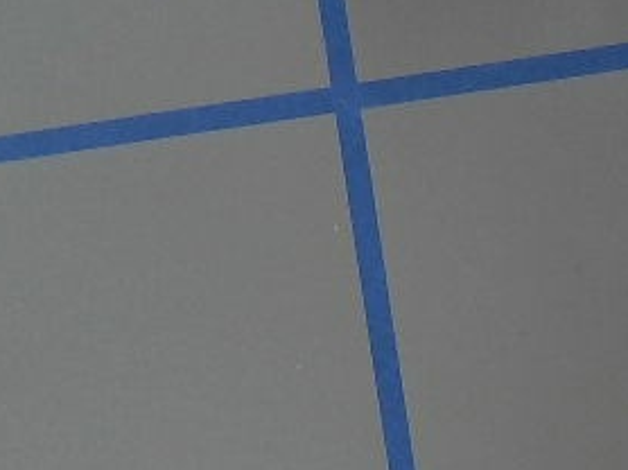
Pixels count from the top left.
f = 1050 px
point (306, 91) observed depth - 412 mm.
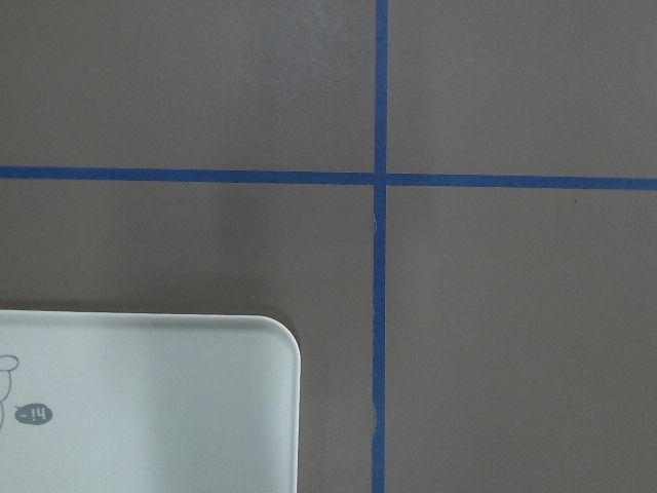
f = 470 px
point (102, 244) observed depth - 380 mm.
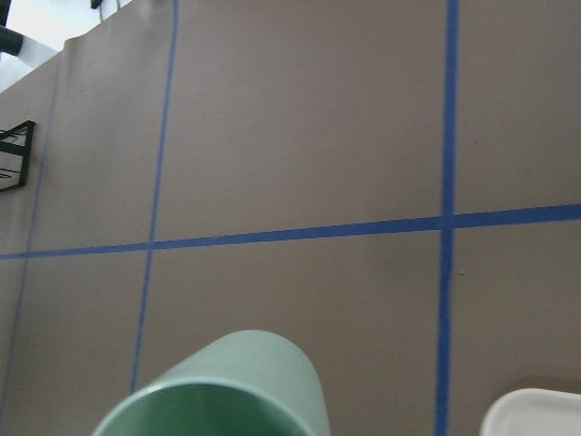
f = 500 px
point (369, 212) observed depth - 416 mm.
